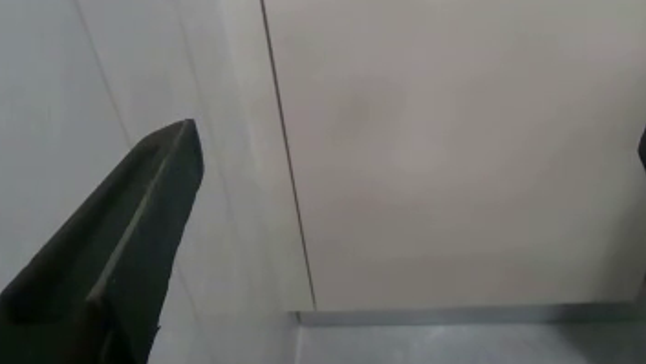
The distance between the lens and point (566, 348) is 30 in.
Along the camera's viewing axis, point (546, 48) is 19 in out.
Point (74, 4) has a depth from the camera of 10 in.
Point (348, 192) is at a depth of 24 in.
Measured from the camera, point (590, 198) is 24 in away.
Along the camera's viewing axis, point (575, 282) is 27 in out.
